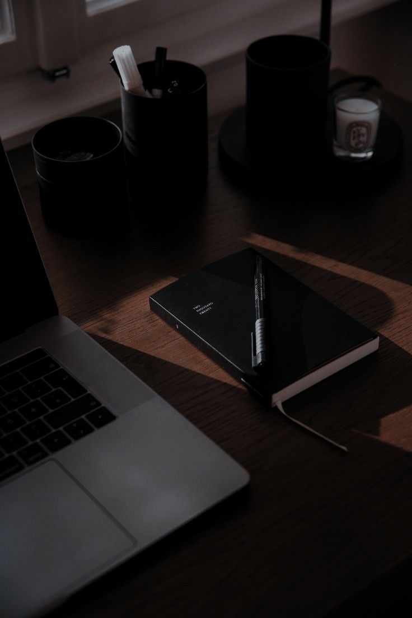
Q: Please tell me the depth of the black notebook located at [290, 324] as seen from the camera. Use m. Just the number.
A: 1.100
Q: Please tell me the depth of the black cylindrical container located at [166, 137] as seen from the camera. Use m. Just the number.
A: 1.243
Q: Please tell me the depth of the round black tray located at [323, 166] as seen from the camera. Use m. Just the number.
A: 1.322
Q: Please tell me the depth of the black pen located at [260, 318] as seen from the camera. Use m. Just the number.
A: 1.097
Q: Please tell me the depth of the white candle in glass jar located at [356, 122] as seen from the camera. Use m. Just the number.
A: 1.295
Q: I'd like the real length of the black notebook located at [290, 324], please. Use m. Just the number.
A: 0.200
